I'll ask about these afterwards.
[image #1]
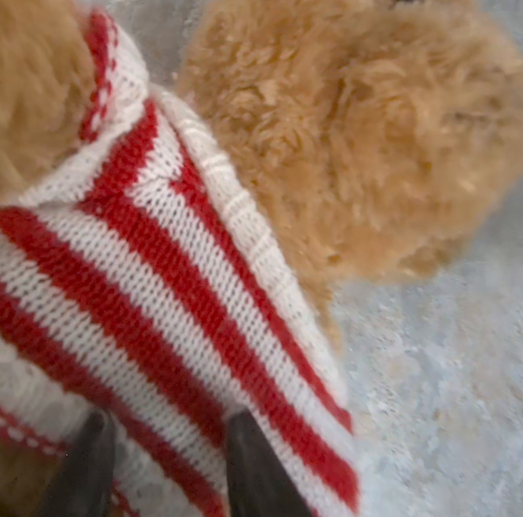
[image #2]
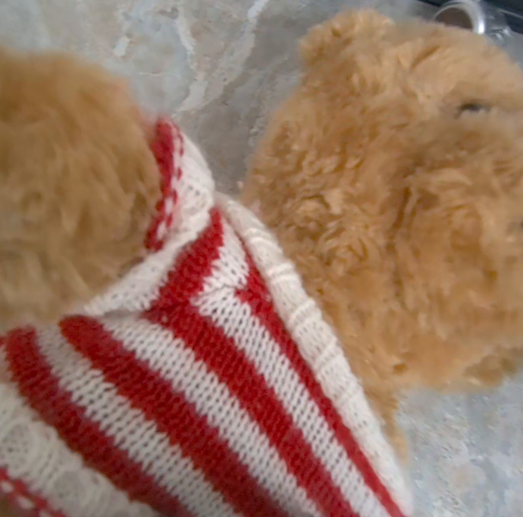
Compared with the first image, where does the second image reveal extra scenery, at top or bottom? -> top
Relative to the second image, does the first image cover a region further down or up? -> down
